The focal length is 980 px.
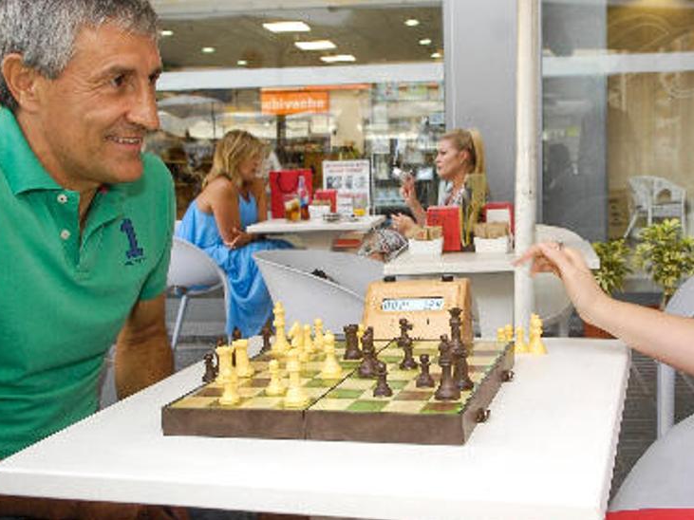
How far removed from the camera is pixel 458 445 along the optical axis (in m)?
1.29

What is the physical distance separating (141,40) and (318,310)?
125cm

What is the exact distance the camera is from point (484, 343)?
1.83 metres

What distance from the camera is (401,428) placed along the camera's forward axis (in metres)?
1.30

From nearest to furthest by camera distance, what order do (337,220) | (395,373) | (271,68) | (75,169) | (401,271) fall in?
(395,373), (75,169), (401,271), (337,220), (271,68)

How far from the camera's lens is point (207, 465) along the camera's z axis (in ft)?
4.17

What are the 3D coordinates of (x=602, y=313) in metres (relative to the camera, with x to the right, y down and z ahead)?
(0.49, 0.10, 1.86)

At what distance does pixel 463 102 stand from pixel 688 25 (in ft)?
5.39

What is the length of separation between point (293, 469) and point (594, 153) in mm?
5754

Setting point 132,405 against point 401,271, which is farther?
point 401,271

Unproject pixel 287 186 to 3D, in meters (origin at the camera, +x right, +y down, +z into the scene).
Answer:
(-0.37, -0.46, 6.25)

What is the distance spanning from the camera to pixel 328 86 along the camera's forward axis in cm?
695

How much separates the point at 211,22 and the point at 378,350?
5.92 m

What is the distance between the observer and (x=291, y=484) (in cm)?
118

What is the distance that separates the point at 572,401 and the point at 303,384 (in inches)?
16.5

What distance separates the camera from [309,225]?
569 centimetres

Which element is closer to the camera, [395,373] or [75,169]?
[395,373]

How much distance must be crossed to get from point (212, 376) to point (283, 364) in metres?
0.15

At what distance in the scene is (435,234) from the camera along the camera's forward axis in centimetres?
379

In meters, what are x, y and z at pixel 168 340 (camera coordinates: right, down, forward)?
(-0.41, 0.19, 2.33)

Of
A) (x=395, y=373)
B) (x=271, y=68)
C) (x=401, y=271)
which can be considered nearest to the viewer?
(x=395, y=373)

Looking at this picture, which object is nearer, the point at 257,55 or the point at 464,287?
the point at 464,287

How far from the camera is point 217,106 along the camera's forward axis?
23.6 ft
